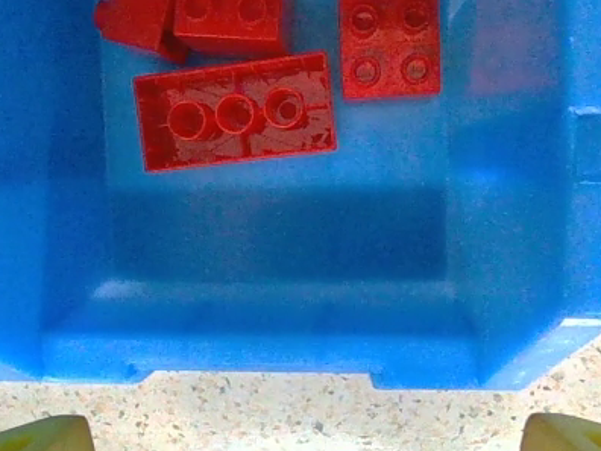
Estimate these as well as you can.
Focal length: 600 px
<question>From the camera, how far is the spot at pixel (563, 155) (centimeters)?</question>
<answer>The depth is 10.4cm.</answer>
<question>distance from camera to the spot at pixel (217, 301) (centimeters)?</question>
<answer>About 21.2cm from the camera.</answer>
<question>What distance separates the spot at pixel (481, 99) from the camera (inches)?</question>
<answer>The depth is 6.4in.</answer>
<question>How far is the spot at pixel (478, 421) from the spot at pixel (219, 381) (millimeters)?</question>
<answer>It comes to 100mm.</answer>
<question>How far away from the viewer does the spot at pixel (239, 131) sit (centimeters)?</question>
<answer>About 19.2cm.</answer>
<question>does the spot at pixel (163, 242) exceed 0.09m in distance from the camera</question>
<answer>Yes</answer>
